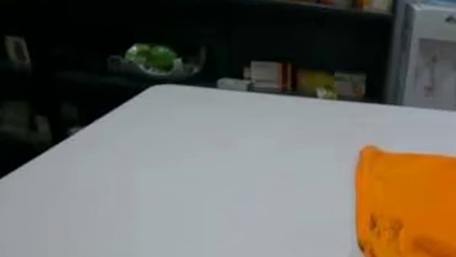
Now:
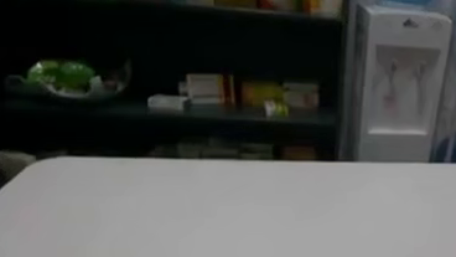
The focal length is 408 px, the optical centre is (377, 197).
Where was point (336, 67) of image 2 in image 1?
[383, 60]
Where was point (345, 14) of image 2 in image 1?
[393, 10]
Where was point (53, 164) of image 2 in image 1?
[164, 89]
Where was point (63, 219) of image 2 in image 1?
[174, 116]
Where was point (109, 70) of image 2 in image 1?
[187, 56]
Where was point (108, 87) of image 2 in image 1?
[186, 69]
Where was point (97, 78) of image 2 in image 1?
[178, 60]
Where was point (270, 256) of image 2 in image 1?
[314, 146]
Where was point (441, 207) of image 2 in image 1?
[447, 135]
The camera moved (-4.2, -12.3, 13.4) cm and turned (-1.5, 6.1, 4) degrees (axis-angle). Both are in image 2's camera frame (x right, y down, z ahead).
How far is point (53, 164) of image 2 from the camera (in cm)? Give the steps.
In image 1: (164, 89)
Lens distortion: too large to triangulate
Depth ≈ 46.6 cm
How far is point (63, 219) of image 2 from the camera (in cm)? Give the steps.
In image 1: (174, 116)
Lens distortion: too large to triangulate
Depth ≈ 38.4 cm
